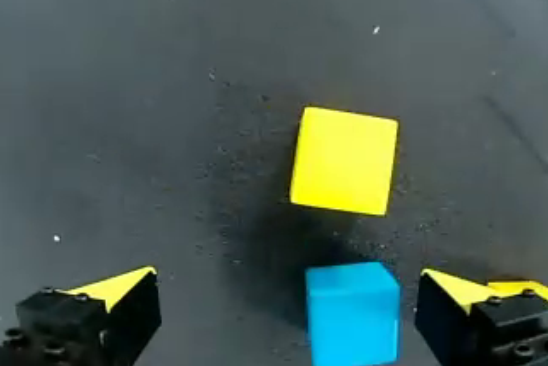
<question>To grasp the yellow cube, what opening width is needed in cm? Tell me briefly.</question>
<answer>About 3.1 cm across.</answer>
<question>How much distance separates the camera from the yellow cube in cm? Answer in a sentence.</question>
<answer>The yellow cube sits about 10.9 cm away.</answer>
